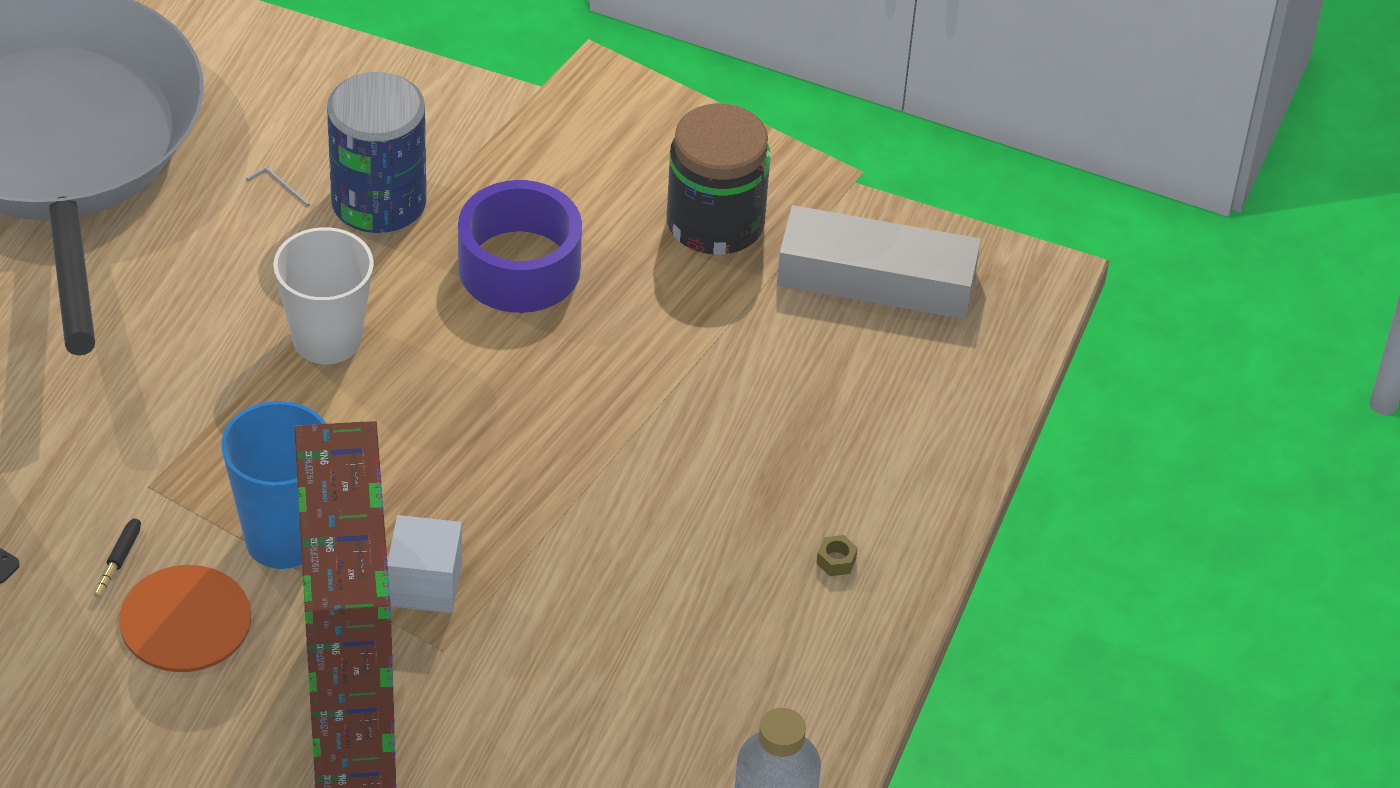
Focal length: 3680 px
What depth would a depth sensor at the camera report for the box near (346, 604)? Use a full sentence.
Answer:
From the lens, the box near (346, 604) is about 7.6 feet away.
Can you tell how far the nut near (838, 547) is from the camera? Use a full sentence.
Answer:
Relative to the camera, the nut near (838, 547) sits at a depth of 8.7 feet.
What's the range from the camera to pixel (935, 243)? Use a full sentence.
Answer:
The camera sees pixel (935, 243) at a depth of 9.2 feet.
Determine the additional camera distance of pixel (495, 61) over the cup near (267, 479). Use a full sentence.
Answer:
Compared with the cup near (267, 479), pixel (495, 61) is farther from the lens by 4.3 feet.
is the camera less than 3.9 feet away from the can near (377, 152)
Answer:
no
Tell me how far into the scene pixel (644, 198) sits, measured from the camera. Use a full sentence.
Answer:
Seen from the camera, pixel (644, 198) lies at a depth of 9.5 feet.
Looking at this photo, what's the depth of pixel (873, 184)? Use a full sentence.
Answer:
Seen from the camera, pixel (873, 184) lies at a depth of 12.6 feet.
